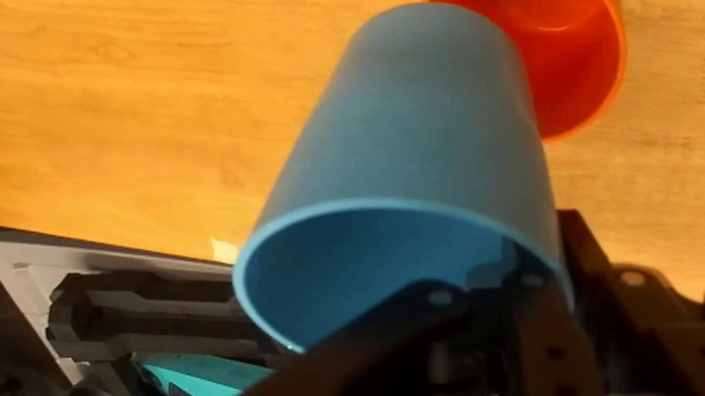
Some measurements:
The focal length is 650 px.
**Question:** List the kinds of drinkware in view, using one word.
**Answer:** Cups

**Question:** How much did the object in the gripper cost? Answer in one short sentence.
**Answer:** The photo can't show what it cost.

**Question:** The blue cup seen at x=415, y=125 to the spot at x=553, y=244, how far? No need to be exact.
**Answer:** About 39 millimetres.

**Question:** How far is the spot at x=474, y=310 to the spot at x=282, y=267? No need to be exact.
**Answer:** About 58 millimetres.

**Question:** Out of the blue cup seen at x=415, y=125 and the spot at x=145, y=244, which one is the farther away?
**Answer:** The spot at x=145, y=244.

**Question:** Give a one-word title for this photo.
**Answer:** Cups

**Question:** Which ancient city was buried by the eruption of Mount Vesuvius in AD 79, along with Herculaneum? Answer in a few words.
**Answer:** The Roman city of Pompeii

